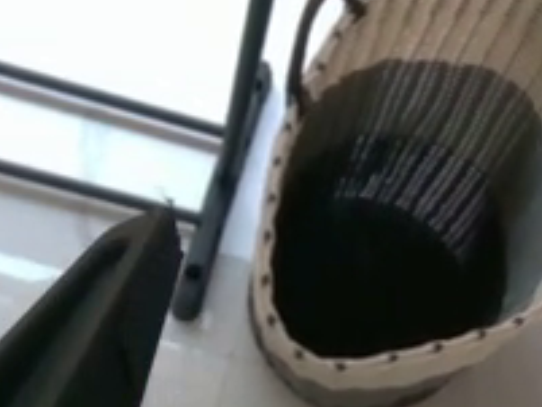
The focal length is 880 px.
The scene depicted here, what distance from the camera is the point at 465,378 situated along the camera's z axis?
3.869 ft

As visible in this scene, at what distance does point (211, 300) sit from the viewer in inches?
46.67

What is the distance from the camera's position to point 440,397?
1.17 metres

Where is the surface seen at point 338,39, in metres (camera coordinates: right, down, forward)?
(0.068, -0.157, 0.851)

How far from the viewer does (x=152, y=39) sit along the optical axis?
50.84 inches

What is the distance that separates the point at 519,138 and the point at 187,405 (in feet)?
1.76

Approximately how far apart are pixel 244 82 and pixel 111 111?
0.31 m

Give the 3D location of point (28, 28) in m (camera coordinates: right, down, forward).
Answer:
(-0.318, -0.235, 1.276)

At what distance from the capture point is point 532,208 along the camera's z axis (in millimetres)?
1030

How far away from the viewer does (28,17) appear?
1.28 meters

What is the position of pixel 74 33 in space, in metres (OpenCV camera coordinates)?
(-0.260, -0.230, 1.281)

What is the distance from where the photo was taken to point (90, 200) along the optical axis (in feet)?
3.98

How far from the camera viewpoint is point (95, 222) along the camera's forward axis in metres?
1.20

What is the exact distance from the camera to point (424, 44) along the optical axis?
97.7 centimetres

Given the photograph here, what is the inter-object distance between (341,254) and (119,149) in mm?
330
